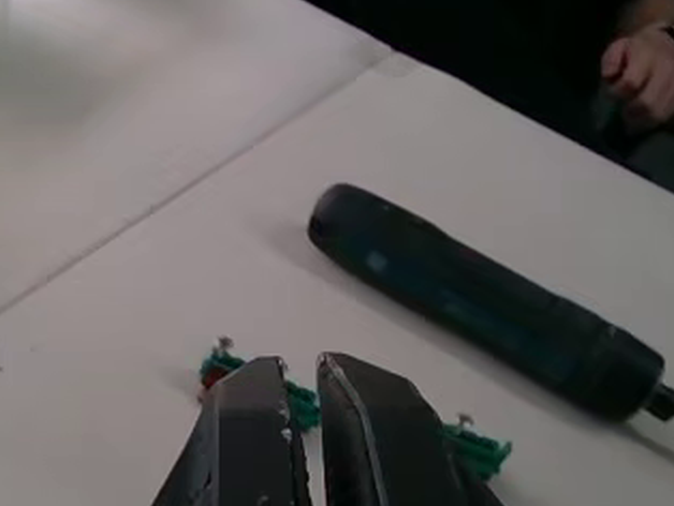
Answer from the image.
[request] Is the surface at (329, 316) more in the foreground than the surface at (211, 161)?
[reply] Yes.
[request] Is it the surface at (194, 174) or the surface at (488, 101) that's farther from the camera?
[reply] The surface at (488, 101).
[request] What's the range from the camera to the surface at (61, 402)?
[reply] Approx. 286 mm.
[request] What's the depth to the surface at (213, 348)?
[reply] Approx. 311 mm.
